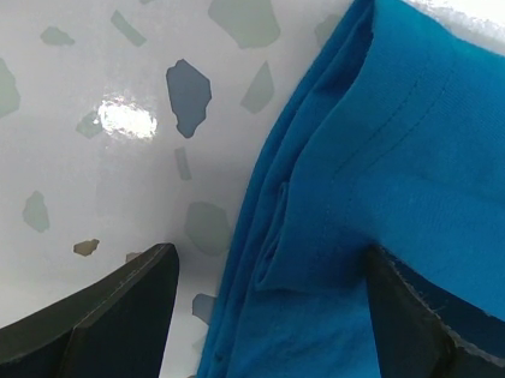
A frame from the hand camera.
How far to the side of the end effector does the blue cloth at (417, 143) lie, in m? right by 0.044 meters
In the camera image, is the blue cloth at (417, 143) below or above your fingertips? above
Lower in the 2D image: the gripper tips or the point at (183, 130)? the gripper tips
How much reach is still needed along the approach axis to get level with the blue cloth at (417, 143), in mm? 17 millimeters
